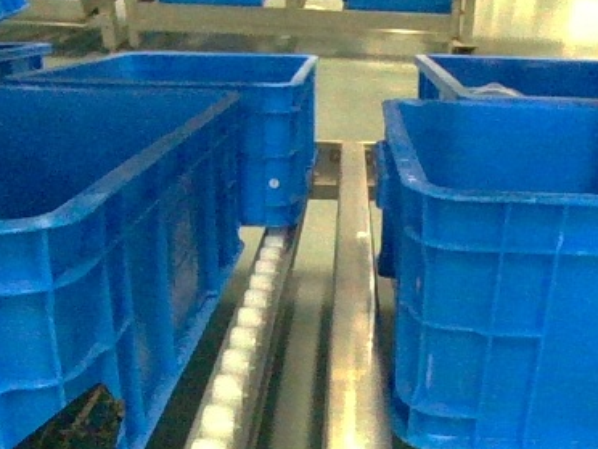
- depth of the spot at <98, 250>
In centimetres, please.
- approximately 31.8 cm
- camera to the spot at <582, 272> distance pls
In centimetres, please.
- approximately 32.2 cm
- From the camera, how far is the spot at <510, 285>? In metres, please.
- approximately 0.329 m
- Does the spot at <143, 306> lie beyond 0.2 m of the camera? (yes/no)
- yes
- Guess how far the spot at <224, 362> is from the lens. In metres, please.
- approximately 0.497 m
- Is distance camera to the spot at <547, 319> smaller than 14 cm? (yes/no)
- no
